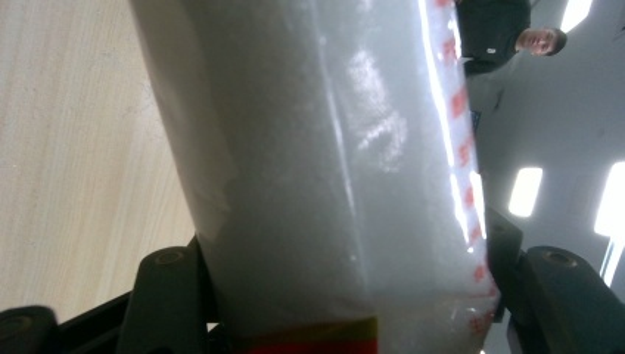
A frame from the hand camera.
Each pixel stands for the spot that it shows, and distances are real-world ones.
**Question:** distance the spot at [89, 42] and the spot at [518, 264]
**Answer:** 22.4 centimetres

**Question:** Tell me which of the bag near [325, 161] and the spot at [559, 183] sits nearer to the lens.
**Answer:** the bag near [325, 161]

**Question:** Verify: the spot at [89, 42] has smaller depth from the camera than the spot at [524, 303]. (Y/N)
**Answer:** N

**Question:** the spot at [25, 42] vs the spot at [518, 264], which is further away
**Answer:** the spot at [25, 42]

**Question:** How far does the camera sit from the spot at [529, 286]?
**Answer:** 6.5 centimetres

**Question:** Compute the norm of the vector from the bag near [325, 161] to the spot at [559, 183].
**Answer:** 255.1 centimetres

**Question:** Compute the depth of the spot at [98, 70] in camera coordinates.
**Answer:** 18.8 centimetres

